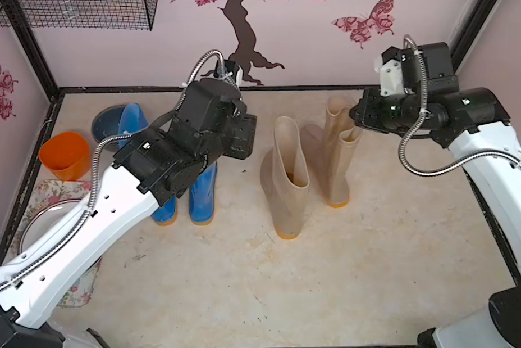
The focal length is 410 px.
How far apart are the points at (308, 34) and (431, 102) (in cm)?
65.2
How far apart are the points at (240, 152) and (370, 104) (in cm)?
23.6
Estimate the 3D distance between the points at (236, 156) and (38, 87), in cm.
83.1
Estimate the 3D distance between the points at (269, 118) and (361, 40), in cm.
46.1
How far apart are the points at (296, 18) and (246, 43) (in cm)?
15.5
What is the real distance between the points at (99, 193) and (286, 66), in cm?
87.4
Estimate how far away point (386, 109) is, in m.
0.66
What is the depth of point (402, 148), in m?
0.52
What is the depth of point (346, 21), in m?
1.13
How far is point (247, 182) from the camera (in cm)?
103.0
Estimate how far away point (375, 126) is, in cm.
68.7
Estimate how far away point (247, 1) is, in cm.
106.6
